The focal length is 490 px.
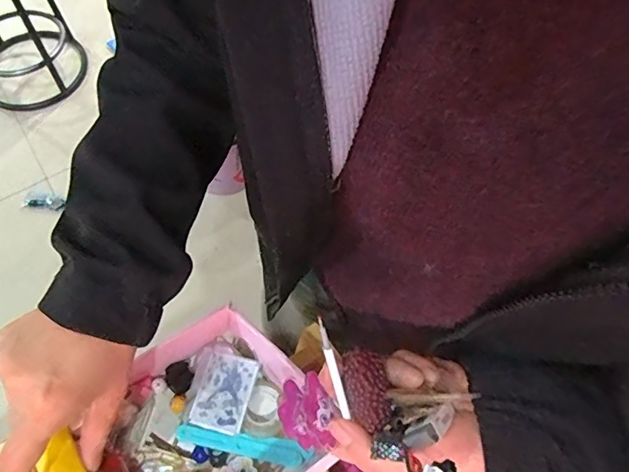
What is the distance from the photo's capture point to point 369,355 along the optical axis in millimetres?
287

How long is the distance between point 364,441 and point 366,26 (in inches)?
8.54

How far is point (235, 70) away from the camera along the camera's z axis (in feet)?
0.98

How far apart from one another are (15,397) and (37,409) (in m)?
0.02

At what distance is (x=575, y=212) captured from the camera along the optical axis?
17.6 centimetres

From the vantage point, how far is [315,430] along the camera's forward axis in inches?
11.33

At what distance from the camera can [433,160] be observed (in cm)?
19.7

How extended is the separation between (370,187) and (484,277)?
0.06 m

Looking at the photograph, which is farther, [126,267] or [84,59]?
[84,59]

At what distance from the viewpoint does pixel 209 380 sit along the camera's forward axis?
39.9 cm

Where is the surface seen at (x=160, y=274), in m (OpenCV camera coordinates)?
(-0.100, 0.025, 0.308)

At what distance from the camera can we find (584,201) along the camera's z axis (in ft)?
0.57

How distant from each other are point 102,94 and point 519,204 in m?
0.26

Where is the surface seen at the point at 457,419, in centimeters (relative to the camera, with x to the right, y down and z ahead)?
(7.7, 10.1, 28.9)

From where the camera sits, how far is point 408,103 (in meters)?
0.19

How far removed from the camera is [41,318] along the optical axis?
285 millimetres

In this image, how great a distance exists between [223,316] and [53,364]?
0.16 metres

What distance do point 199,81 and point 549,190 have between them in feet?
0.69

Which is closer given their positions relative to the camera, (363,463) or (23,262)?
(363,463)

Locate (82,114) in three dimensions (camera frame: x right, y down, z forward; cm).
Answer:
(-77.8, -40.7, 153.7)

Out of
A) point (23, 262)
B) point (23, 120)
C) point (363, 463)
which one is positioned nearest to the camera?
point (363, 463)

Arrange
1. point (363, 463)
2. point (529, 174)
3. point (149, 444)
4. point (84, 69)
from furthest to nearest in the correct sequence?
point (84, 69) > point (149, 444) > point (363, 463) > point (529, 174)

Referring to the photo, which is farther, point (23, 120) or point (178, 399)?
point (23, 120)
